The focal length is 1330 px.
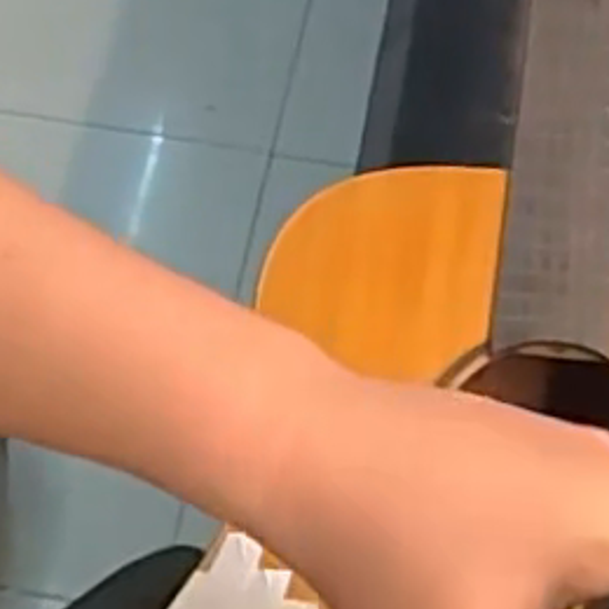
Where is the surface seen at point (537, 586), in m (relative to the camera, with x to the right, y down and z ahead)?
(0.062, 0.075, 0.345)

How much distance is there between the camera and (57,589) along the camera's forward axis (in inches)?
58.87

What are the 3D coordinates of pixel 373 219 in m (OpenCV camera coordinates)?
(0.035, -0.042, 0.663)

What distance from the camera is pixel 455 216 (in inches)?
25.85

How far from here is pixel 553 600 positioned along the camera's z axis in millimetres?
347

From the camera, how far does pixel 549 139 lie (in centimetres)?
65.2

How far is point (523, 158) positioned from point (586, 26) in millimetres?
88

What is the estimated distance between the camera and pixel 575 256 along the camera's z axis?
0.614 metres

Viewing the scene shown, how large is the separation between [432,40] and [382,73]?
0.124 feet

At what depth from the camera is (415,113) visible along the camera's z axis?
828 mm

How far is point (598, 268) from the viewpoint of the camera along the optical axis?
2.012ft

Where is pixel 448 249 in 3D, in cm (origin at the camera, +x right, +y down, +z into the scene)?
(7.2, -2.7, 66.0)

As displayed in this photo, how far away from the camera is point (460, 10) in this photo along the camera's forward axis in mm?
844

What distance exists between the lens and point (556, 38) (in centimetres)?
68.6
